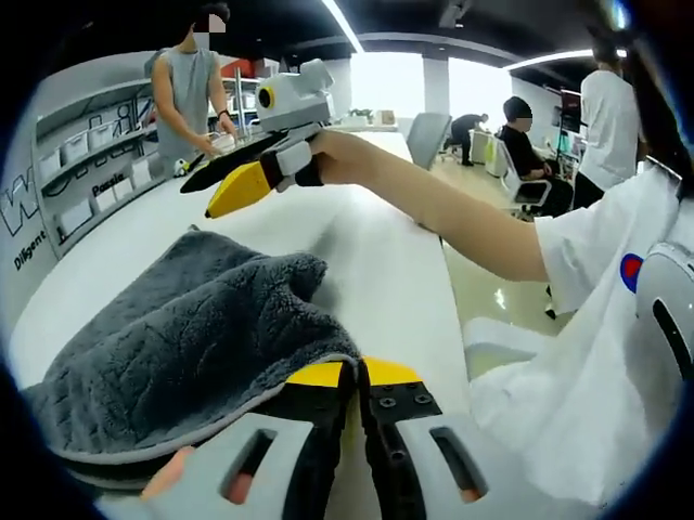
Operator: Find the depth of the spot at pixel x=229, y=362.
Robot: The depth is 111 millimeters.
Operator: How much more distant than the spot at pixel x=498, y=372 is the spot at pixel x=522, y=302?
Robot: I'd say 911 millimeters.
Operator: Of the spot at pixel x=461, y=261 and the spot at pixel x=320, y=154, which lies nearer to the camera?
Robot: The spot at pixel x=320, y=154 is closer to the camera.
